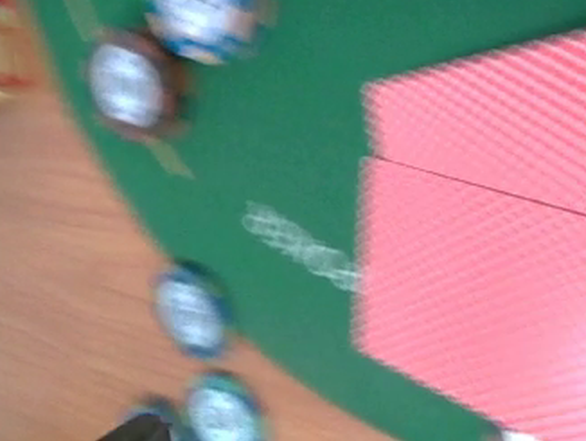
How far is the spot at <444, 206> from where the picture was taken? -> 18.8 centimetres.
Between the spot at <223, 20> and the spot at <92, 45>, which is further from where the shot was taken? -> The spot at <92, 45>.
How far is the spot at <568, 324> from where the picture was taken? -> 16.8 centimetres.
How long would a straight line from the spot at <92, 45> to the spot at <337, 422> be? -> 17.1 centimetres.
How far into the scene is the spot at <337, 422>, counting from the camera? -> 24.1 centimetres.
